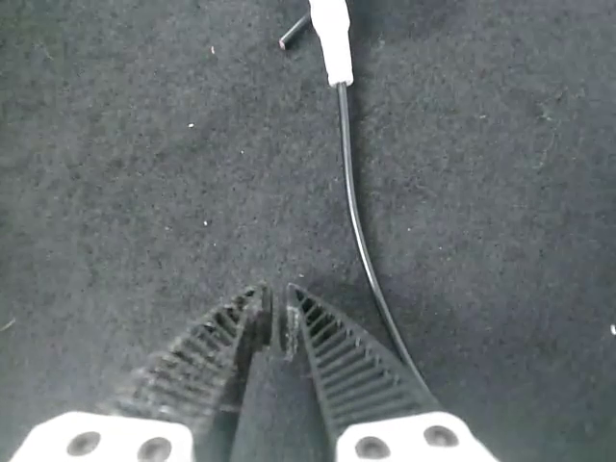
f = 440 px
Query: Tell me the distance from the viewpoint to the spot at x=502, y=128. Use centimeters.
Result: 13.5
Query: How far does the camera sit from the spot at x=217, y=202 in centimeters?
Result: 13.6
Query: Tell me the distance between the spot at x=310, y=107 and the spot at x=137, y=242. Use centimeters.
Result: 6.9
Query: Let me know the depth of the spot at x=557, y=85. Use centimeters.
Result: 13.5
